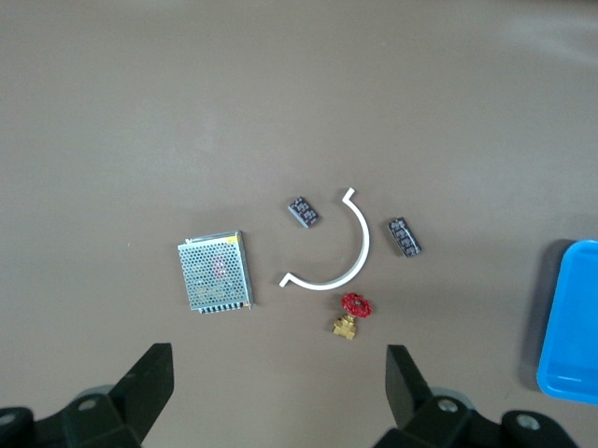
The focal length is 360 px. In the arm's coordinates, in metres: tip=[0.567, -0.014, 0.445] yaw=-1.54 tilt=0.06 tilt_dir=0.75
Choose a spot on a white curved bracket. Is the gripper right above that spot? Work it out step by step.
White curved bracket: at (319, 287)
Spot straight below the gripper: (306, 252)
Error right in the image ≈ 0.020 m
Error up in the image ≈ -0.056 m
Image right, in the arm's axes = (cos(yaw), sin(yaw)) = (cos(-1.54), sin(-1.54)) = (0.031, -1.000)
Image up, in the arm's axes = (-sin(yaw), cos(yaw)) = (1.000, 0.031)
Move = error right × image right + error up × image up = 0.020 × (0.031, -1.000) + (-0.056) × (1.000, 0.031) = (-0.055, -0.022) m
New position = tip + move = (0.567, -0.014) + (-0.055, -0.022) = (0.512, -0.036) m
Length of the move = √((-0.055)² + (-0.022)²) = 0.059 m
Lined up (within 0.02 m)? 0.059 ≥ 0.02, so no
